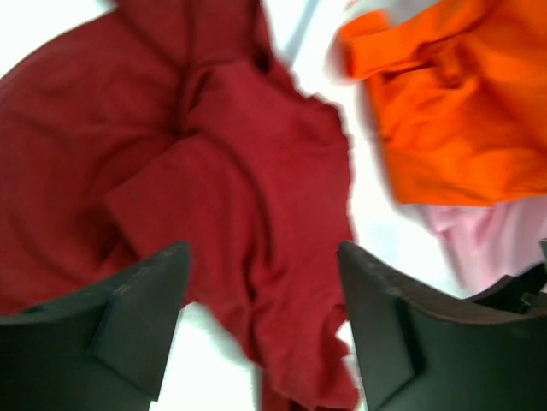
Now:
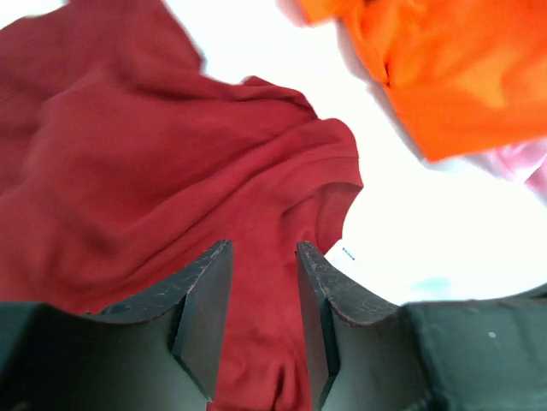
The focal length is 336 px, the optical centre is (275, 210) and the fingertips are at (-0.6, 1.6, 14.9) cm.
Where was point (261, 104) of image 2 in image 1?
[320, 114]
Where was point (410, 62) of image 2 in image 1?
[407, 131]
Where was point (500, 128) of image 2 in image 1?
[448, 193]
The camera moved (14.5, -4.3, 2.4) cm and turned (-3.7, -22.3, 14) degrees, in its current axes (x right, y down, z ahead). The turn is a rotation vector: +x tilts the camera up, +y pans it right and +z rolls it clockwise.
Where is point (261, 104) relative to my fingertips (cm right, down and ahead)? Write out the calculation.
Match in image 1: (320, 114)
Lens distortion: small
Corrected for the turn = (320, 114) rotated by (3.7, 22.3, -14) degrees = (436, 49)
Disparity in x = 436 - 261 = 175 px
Pixels from centre = 436 - 275 = 161 px
Depth = (focal length × move right - pixels from centre × move ahead) / disparity = (336 × 14.5 - 161 × 2.4) / 175 = (4872 - 386.4) / 175 = 4485.6 / 175 = 25.6 cm
Right of the camera = (x - centre x) × depth / focal length = (261 - 275) × 25.6 / 336 = -1.1 cm
Down from the camera = (y - centre y) × depth / focal length = (104 - 210) × 25.6 / 336 = -8.1 cm
From the fingertips = (right, down, depth) - fingertips = (-1.1, -8.1, 25.6) - (-0.6, 1.6, 14.9) = (-0.5, -9.7, 10.7) cm
Between the fingers? no
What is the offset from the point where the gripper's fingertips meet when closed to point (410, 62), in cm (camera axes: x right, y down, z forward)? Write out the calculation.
Match in image 1: (407, 131)
Lens distortion: small
Corrected for the turn = (407, 131) rotated by (3.7, 22.3, -14) degrees = (564, 25)
Disparity in x = 564 - 410 = 154 px
Pixels from centre = 564 - 275 = 289 px
Depth = (focal length × move right - pixels from centre × move ahead) / disparity = (336 × 14.5 - 289 × 2.4) / 154 = (4872 - 693.6) / 154 = 4178.4 / 154 = 27.1 cm
Right of the camera = (x - centre x) × depth / focal length = (410 - 275) × 27.1 / 336 = 10.9 cm
Down from the camera = (y - centre y) × depth / focal length = (62 - 210) × 27.1 / 336 = -11.9 cm
From the fingertips = (right, down, depth) - fingertips = (10.9, -11.9, 27.1) - (-0.6, 1.6, 14.9) = (11.5, -13.5, 12.2) cm
Between the fingers? no
